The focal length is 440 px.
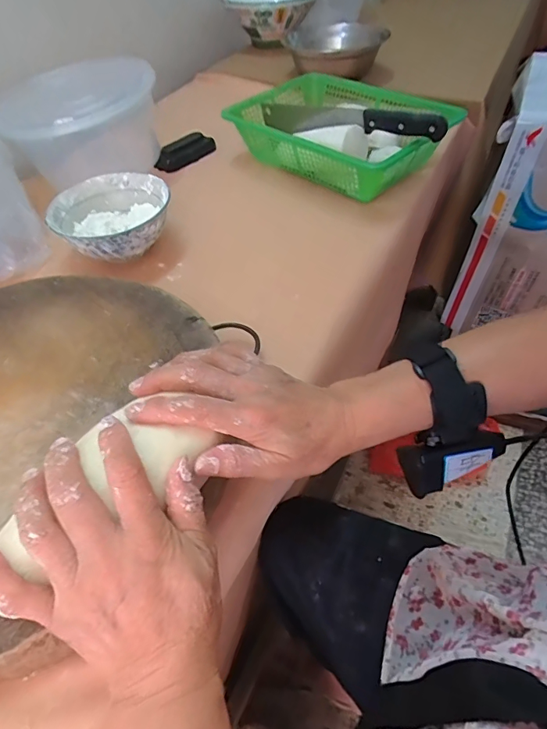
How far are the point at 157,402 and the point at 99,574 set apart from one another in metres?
0.10

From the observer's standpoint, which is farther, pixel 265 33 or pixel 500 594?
pixel 265 33

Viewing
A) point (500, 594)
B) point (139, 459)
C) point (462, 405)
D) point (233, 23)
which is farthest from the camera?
point (233, 23)

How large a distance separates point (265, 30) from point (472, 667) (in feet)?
3.99

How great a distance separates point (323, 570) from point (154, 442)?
321 mm

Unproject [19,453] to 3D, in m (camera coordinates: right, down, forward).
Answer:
(-0.197, 0.069, 0.340)

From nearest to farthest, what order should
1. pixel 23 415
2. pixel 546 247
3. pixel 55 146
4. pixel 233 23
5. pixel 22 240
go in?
pixel 23 415
pixel 22 240
pixel 55 146
pixel 546 247
pixel 233 23

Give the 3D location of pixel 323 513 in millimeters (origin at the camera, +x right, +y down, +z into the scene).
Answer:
(61, 183, 536)

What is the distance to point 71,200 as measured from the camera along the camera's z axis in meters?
0.55

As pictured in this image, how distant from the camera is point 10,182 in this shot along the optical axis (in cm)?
54.0

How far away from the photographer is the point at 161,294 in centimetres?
45.2

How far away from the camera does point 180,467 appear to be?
252 millimetres

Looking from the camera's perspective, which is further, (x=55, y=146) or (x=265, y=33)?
(x=265, y=33)

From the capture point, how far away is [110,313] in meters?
0.44

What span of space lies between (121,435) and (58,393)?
0.524ft

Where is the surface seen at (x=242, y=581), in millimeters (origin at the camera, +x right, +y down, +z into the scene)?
(-37, 259, 522)

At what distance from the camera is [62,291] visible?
0.46 metres

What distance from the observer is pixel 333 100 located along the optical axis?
0.76m

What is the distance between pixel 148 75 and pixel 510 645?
30.83 inches

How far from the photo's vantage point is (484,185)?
33.00 inches

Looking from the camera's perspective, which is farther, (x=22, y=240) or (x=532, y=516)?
(x=532, y=516)

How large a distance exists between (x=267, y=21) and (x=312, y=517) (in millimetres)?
1060

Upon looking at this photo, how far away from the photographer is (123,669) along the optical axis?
0.22 m
